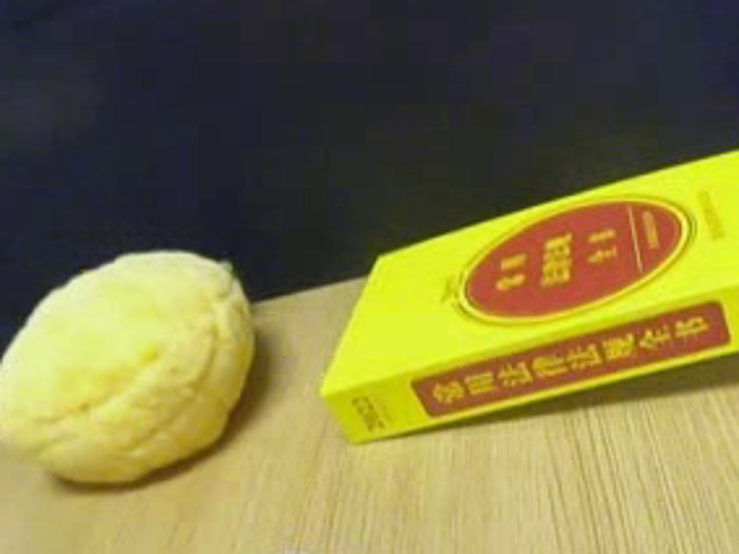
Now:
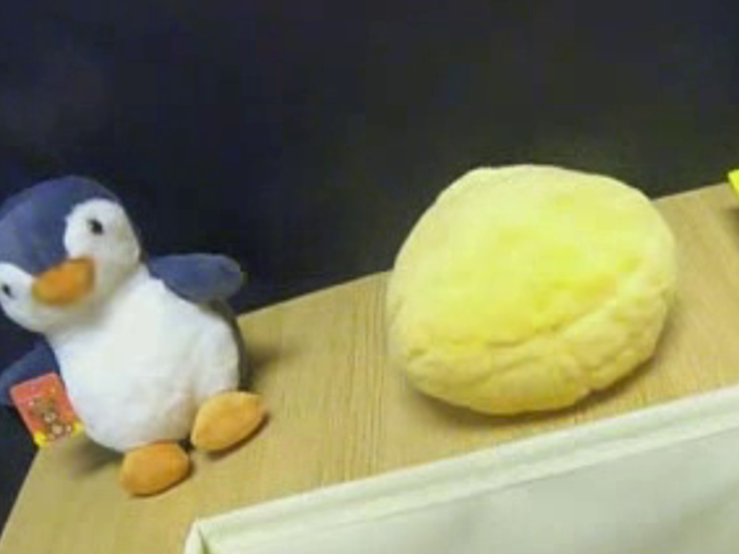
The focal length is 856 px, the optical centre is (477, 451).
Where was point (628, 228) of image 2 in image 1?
[162, 320]
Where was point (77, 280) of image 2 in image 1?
out of view
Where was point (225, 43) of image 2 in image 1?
[14, 121]
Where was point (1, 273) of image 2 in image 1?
out of view
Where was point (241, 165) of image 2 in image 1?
[32, 232]
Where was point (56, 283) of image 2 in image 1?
out of view
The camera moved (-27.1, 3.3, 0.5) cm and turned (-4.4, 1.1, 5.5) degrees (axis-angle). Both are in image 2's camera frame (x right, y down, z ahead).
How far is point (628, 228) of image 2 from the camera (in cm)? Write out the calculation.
Same point in image 1: (162, 320)
Lens distortion: too large to triangulate
Depth ~ 42.9 cm
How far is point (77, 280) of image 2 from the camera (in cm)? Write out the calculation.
Same point in image 1: out of view, so can't triangulate
Depth ~ 47.0 cm
